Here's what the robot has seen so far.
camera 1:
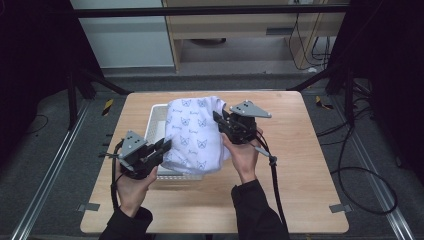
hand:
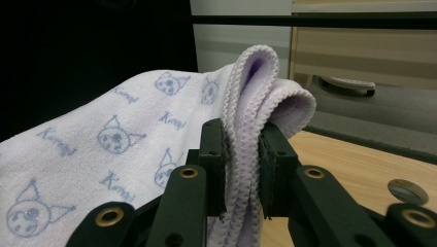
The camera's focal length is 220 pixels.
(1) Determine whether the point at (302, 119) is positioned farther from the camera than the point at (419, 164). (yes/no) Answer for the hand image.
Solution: No.
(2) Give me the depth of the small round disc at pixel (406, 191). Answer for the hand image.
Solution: Around 34.3 cm.
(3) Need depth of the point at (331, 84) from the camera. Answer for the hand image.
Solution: Around 183.5 cm.
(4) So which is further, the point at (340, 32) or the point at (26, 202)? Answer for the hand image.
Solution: The point at (340, 32).
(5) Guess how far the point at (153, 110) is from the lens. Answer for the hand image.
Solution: Around 16.4 cm.
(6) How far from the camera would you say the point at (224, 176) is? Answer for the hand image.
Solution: Around 8.1 cm.
